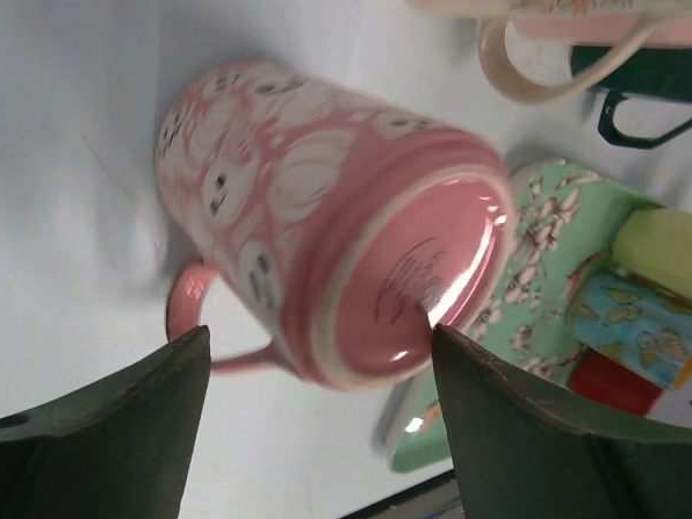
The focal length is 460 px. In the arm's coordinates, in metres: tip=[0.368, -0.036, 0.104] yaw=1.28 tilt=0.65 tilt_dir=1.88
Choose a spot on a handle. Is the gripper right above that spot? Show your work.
Handle: at (196, 278)
Going straight down, the gripper lands at: (319, 336)
Gap right in the image ≈ -0.015 m
Gap up in the image ≈ -0.017 m, ignoring height (the point only appears above the landing spot because of the viewpoint)
Image right, in the arm's axes = (cos(yaw), sin(yaw)) = (cos(1.28), sin(1.28)) = (0.287, 0.958)
Image up, in the arm's axes = (-sin(yaw), cos(yaw)) = (-0.958, 0.287)
Move = gap right · image right + gap up · image up = -0.015 · (0.287, 0.958) + (-0.017) · (-0.958, 0.287) = (0.012, -0.019) m
Goal = tip + move = (0.368, -0.036) + (0.012, -0.019) = (0.380, -0.055) m
Length of the move = √(0.012² + (-0.019)²) = 0.022 m
Lined up (within 0.02 m)? 0.022 ≥ 0.02, so no
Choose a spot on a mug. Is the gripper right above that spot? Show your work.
Mug: at (351, 215)
Going straight down, the gripper lands at: (319, 336)
Gap right in the image ≈ -0.002 m
Gap up in the image ≈ 0.049 m
Image right, in the arm's axes = (cos(yaw), sin(yaw)) = (cos(1.28), sin(1.28)) = (0.287, 0.958)
Image up, in the arm's axes = (-sin(yaw), cos(yaw)) = (-0.958, 0.287)
Move = gap right · image right + gap up · image up = -0.002 · (0.287, 0.958) + 0.049 · (-0.958, 0.287) = (-0.048, 0.012) m
Goal = tip + move = (0.368, -0.036) + (-0.048, 0.012) = (0.320, -0.024) m
Length of the move = √((-0.048)² + 0.012²) = 0.049 m
Lined up (within 0.02 m)? 0.049 ≥ 0.02, so no
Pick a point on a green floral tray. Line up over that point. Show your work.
Green floral tray: at (572, 209)
Going straight down, the gripper lands at: (319, 336)
Gap right in the image ≈ 0.323 m
Gap up in the image ≈ -0.058 m, ignoring height (the point only appears above the landing spot because of the viewpoint)
Image right, in the arm's axes = (cos(yaw), sin(yaw)) = (cos(1.28), sin(1.28)) = (0.287, 0.958)
Image up, in the arm's axes = (-sin(yaw), cos(yaw)) = (-0.958, 0.287)
Move = gap right · image right + gap up · image up = 0.323 · (0.287, 0.958) + (-0.058) · (-0.958, 0.287) = (0.148, 0.293) m
Goal = tip + move = (0.368, -0.036) + (0.148, 0.293) = (0.516, 0.257) m
Length of the move = √(0.148² + 0.293²) = 0.328 m
Already lined up (within 0.02 m)? 0.328 ≥ 0.02, so no
